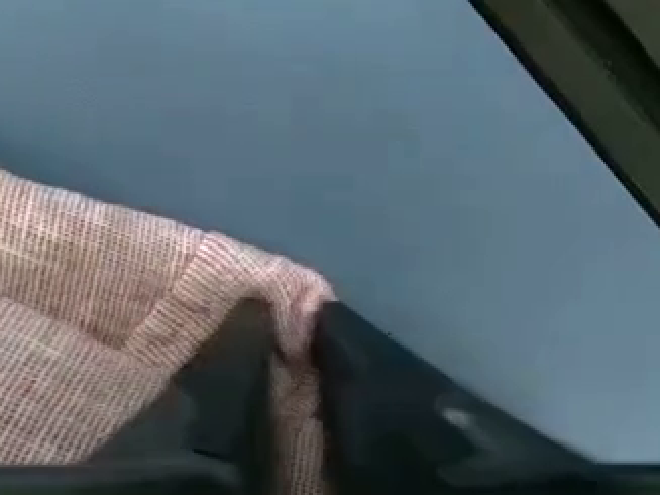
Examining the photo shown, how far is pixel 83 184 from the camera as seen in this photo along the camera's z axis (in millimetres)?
106

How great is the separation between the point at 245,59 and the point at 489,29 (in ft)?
0.122

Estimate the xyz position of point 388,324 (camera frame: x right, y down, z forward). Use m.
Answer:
(0.010, 0.013, 0.117)

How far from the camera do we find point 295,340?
0.104m

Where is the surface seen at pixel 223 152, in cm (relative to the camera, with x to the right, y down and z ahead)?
(-1.8, -1.5, 10.5)

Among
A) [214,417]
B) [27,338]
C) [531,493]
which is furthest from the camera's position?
[27,338]

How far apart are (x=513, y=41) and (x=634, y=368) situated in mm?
60

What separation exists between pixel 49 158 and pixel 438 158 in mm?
64

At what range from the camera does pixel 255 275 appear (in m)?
0.103

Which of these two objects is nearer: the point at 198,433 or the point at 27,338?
the point at 198,433

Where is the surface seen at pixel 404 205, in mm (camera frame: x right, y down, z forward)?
(12, -7, 110)

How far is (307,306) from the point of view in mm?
105

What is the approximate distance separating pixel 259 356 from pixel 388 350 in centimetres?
1.7

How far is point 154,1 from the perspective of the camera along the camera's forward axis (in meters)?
0.097

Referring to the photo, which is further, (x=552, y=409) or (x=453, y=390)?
(x=552, y=409)

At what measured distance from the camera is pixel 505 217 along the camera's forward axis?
111 millimetres

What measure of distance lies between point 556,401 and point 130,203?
0.268 feet

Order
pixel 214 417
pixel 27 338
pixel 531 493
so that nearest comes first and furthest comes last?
pixel 531 493
pixel 214 417
pixel 27 338

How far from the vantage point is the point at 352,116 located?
104mm

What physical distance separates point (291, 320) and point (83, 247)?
35 mm

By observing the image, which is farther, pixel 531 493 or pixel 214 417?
pixel 214 417

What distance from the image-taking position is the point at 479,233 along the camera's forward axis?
112mm

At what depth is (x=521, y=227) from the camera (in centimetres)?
11.2
